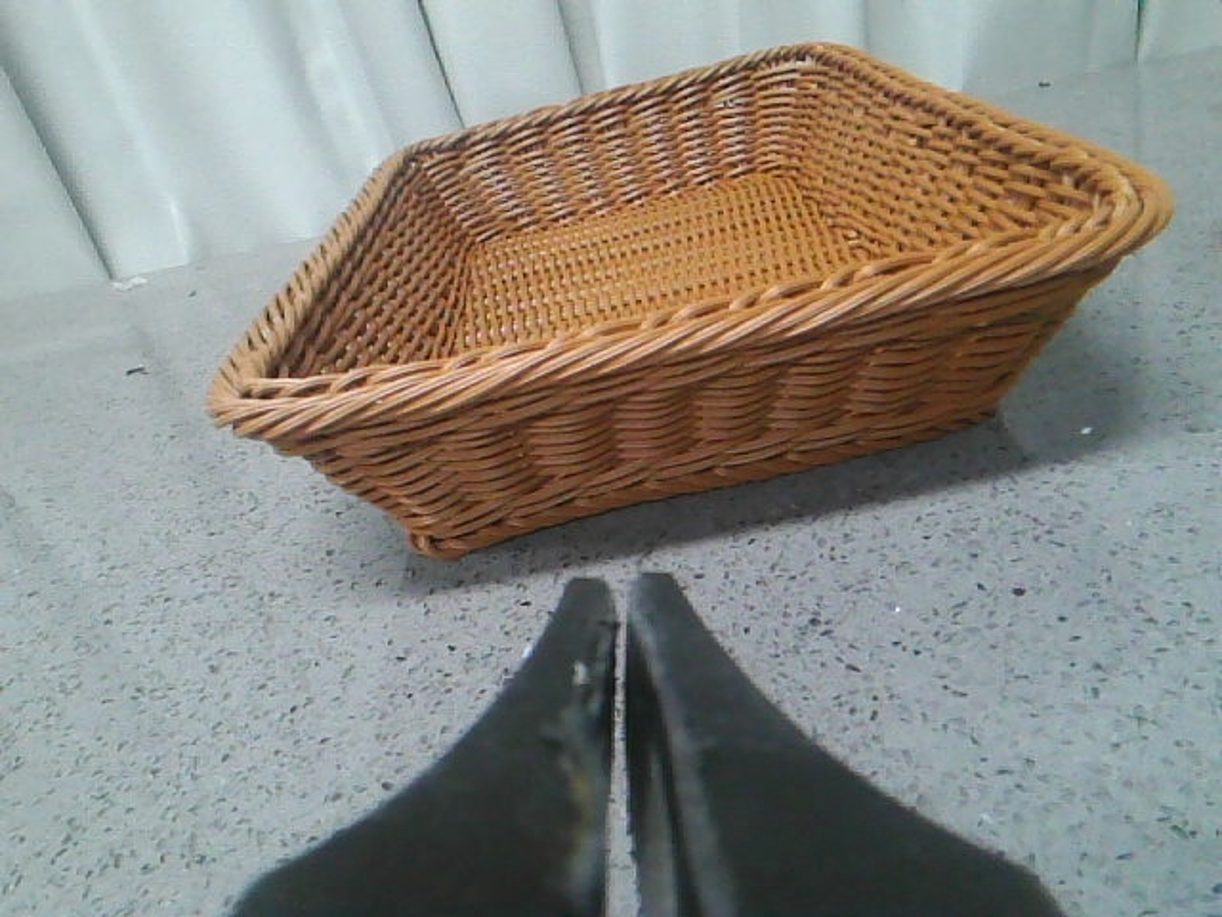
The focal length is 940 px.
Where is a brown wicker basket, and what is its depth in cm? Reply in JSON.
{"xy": [783, 258], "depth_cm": 39.2}
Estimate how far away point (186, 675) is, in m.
0.253
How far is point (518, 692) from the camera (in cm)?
8.2
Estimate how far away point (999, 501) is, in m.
0.243
